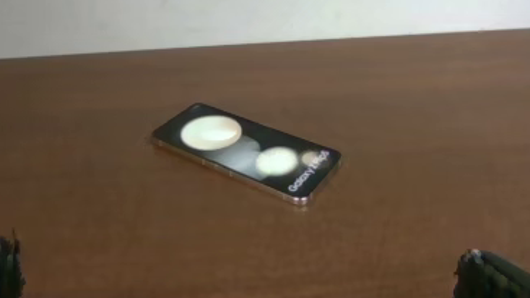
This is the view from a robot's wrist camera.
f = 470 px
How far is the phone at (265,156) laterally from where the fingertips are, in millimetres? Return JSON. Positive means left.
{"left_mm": -15}
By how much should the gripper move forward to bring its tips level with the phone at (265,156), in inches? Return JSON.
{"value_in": 10.9}
